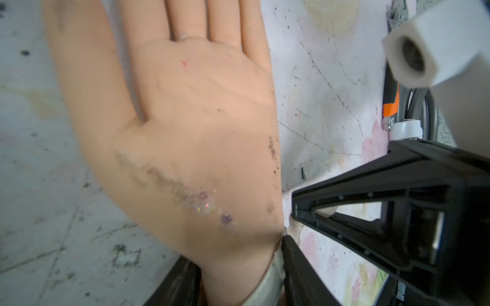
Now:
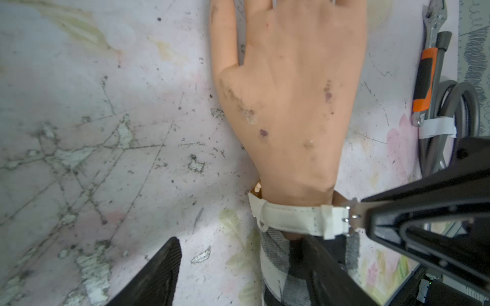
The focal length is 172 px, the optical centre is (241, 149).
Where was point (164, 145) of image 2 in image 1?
[64, 247]
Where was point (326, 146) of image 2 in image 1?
moved
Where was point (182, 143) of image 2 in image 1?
[99, 234]
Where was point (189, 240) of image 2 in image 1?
out of view
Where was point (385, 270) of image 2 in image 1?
[367, 279]
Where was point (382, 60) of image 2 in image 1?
[353, 68]
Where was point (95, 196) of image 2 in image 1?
out of view
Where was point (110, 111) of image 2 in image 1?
out of view
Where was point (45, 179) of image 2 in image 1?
out of view
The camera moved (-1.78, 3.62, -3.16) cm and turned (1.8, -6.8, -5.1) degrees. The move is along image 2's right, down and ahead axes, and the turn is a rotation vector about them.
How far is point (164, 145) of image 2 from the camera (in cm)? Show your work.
Match in image 1: (64, 247)
Lens distortion: small, but non-square pixels can throw off triangulation
Depth ~ 10.8 cm
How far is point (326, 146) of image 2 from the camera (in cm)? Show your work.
Match in image 1: it moved, so can't triangulate
Depth ~ 9.3 cm
